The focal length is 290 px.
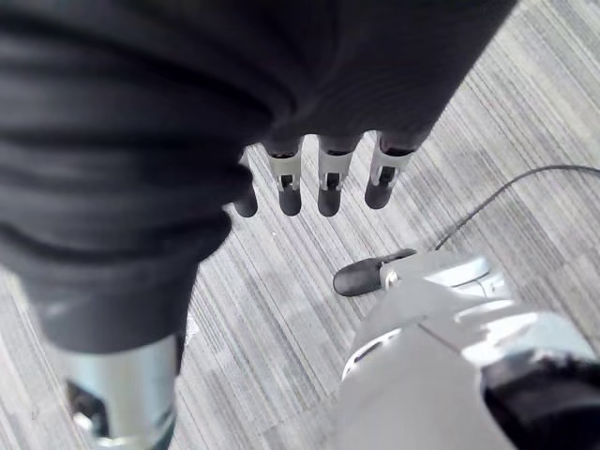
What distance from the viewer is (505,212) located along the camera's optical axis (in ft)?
1.924

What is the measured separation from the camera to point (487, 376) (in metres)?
0.148

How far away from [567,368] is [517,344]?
22 millimetres

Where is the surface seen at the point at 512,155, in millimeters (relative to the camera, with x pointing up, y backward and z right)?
(166, -586, 449)

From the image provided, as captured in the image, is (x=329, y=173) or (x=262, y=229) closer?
(x=329, y=173)

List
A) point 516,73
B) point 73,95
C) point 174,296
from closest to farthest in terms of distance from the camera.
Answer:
1. point 73,95
2. point 174,296
3. point 516,73

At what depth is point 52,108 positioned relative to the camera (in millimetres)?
44

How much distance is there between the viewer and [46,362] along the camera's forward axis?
722 mm

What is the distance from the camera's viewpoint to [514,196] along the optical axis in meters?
0.584

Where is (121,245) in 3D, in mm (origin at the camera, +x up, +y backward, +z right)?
(-1, -56, -31)

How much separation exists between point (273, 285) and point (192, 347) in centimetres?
23.4

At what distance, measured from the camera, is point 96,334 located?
0.062 meters

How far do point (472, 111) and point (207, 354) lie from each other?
30.06 inches

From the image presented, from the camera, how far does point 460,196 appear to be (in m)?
0.604

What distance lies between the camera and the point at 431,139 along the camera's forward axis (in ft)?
1.984

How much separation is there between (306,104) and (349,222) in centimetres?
57.1

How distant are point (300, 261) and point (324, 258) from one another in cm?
5.4

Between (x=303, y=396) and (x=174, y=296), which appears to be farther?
(x=303, y=396)

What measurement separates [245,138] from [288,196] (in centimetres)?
13.7

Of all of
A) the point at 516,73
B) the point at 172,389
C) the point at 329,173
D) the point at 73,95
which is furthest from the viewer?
the point at 516,73

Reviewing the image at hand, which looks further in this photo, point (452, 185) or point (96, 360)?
point (452, 185)

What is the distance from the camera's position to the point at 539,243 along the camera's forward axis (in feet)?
1.878

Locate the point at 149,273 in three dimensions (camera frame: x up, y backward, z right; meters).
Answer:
(-0.007, -0.060, -0.027)
